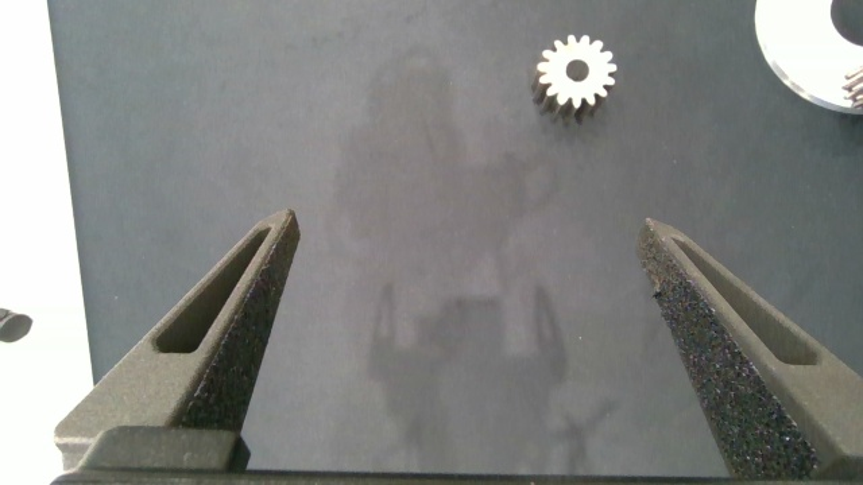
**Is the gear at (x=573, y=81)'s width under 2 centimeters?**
No.

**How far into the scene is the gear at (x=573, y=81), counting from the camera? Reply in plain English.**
31 centimeters, roughly.

